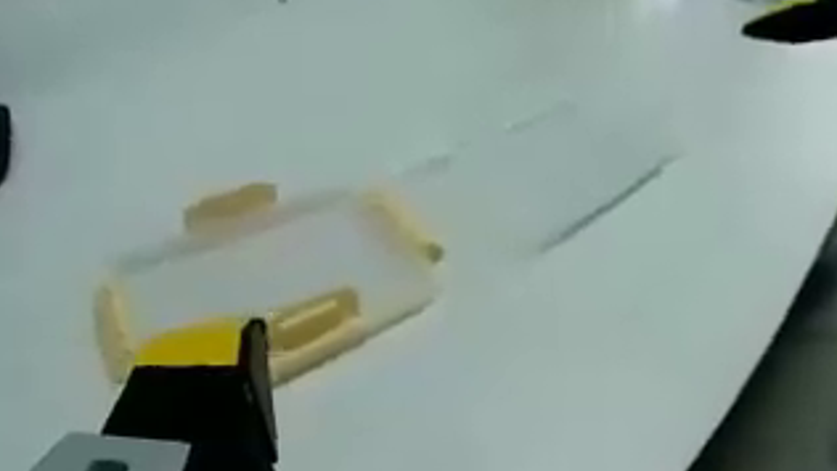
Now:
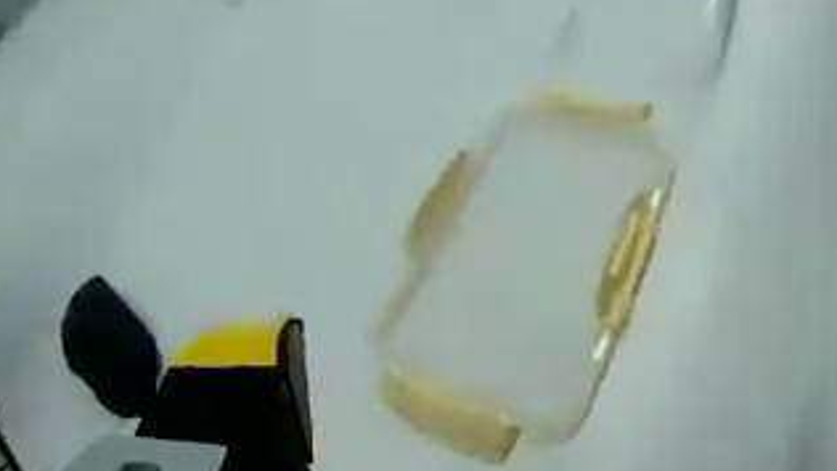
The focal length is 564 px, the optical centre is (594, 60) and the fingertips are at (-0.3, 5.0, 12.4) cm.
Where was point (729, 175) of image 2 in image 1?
[463, 338]
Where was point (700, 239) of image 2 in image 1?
[393, 367]
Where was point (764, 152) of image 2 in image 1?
[511, 339]
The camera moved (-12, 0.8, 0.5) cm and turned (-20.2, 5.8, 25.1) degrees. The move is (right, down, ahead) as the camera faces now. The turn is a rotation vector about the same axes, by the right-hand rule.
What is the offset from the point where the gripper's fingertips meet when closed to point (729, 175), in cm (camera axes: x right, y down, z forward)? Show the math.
Same point in image 1: (463, 338)
Lens distortion: significant, but it mostly cancels in the depth
With the camera's turn undone = (463, 338) rotated by (20.2, -5.8, -25.1) degrees = (500, 165)
Parallax in x = 500 - 729 = -229 px
Pixels from centre = 500 - 594 = -94 px
Depth = (focal length × move right - pixels from centre × move ahead) / parallax = (564 × (-12) - (-94) × 0.5) / (-229) = (-6768 - (-47)) / (-229) = -6721 / (-229) = 29.3 cm
Right of the camera ≈ 7.3 cm
Down from the camera ≈ 6.2 cm
From the fingertips = (right, down, depth) - fingertips = (7.3, 6.2, 29.3) - (-0.3, 5.0, 12.4) = (7.6, 1.2, 16.9) cm
If I closed now, would that point be between the fingertips? no
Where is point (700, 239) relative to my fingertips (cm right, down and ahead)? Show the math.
Same point in image 1: (393, 367)
Lens distortion: significant, but it mostly cancels in the depth
With the camera's turn undone = (393, 367) rotated by (20.2, -5.8, -25.1) degrees = (455, 212)
Parallax in x = 455 - 700 = -245 px
Pixels from centre = 455 - 594 = -139 px
Depth = (focal length × move right - pixels from centre × move ahead) / parallax = (564 × (-12) - (-139) × 0.5) / (-245) = (-6768 - (-69.5)) / (-245) = -6698.5 / (-245) = 27.3 cm
Right of the camera ≈ 5.4 cm
Down from the camera ≈ 9.1 cm
From the fingertips = (right, down, depth) - fingertips = (5.4, 9.1, 27.3) - (-0.3, 5.0, 12.4) = (5.7, 4.1, 14.9) cm
If I closed now, would that point be between the fingertips? no
